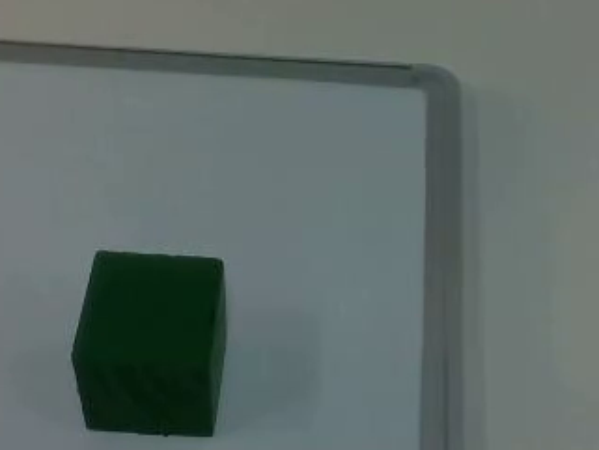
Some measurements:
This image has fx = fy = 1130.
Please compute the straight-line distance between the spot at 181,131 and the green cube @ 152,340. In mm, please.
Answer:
177 millimeters
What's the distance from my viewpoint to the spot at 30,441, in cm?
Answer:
43.0 centimeters
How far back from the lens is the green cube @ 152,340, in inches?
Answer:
15.6 inches
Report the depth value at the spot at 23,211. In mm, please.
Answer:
514 millimeters
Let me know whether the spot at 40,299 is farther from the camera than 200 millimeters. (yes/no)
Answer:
yes
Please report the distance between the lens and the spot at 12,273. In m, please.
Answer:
0.489 meters
